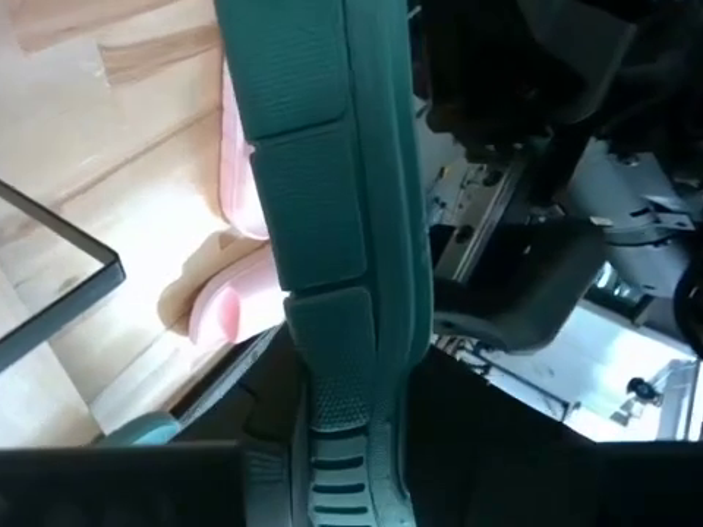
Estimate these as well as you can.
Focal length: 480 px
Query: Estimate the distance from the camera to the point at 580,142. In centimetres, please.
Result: About 13.8 centimeters from the camera.
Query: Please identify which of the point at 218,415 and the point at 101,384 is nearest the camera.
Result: the point at 218,415
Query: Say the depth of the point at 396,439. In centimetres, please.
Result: Close to 8.6 centimeters.
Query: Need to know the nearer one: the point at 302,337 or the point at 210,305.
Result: The point at 302,337 is in front.
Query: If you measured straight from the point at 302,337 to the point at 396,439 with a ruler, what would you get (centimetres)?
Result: Around 2.6 centimeters, point to point.
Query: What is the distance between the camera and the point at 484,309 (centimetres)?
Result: The depth is 13.3 centimeters.
